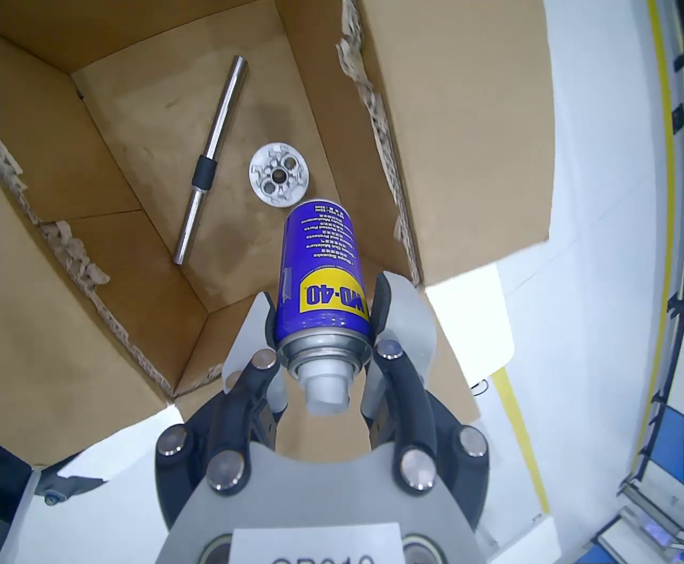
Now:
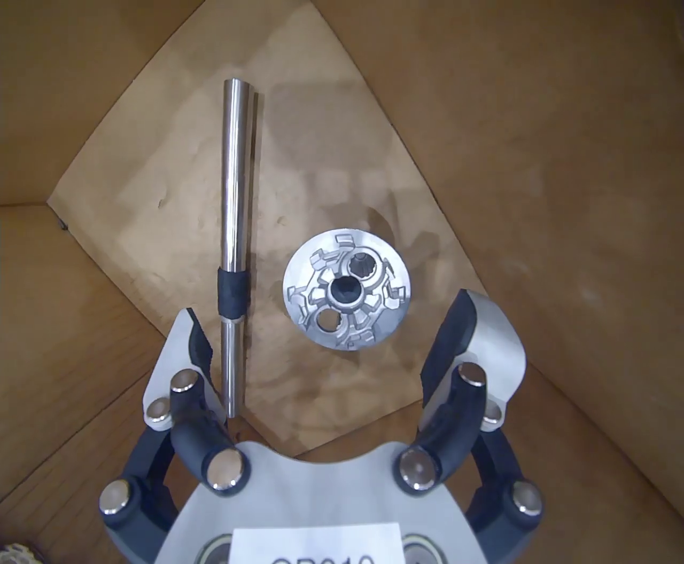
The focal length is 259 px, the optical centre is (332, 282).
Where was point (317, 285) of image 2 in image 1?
[268, 165]
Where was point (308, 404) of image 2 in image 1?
[233, 263]
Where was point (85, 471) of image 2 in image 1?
[104, 235]
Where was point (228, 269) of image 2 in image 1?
[208, 156]
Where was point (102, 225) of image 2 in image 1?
[115, 106]
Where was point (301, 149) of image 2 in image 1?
[264, 106]
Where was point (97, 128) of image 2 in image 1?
[135, 45]
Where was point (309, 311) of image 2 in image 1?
[260, 179]
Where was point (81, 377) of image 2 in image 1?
[98, 190]
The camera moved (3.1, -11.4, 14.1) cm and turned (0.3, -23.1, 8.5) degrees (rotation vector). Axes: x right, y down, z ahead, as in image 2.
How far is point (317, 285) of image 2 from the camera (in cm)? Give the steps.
Match in image 1: (268, 165)
Lens distortion: small
Without the rotation = (268, 165) rotated by (-0.3, 23.1, -8.5) degrees = (358, 173)
Parallax in y = 173 - 285 = -112 px
Pixels from centre = 173 - 282 = -109 px
Depth = (focal length * move down - pixels from centre * move ahead) / parallax = (259 * (-11.4) - (-109) * 14.1) / (-112) = (-2952.6 - (-1536.9)) / (-112) = -1415.7 / (-112) = 12.6 cm
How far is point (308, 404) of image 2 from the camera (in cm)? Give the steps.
Match in image 1: (233, 263)
Lens distortion: small
Without the rotation = (233, 263) rotated by (-0.3, 23.1, -8.5) degrees = (340, 272)
Parallax in y = 272 - 404 = -132 px
Pixels from centre = 272 - 282 = -10 px
Depth = (focal length * move down - pixels from centre * move ahead) / parallax = (259 * (-11.4) - (-10) * 14.1) / (-132) = (-2952.6 - (-141)) / (-132) = -2811.6 / (-132) = 21.3 cm
